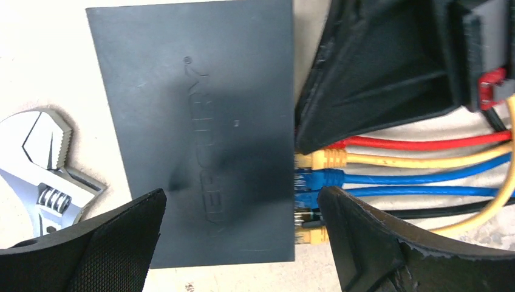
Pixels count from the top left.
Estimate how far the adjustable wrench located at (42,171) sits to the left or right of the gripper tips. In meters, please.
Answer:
0.128 to the left
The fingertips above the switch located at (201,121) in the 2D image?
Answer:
no
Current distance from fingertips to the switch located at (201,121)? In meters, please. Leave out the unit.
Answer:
0.047
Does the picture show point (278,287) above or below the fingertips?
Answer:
below
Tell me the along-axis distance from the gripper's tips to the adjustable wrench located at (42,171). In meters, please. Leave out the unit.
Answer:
0.016
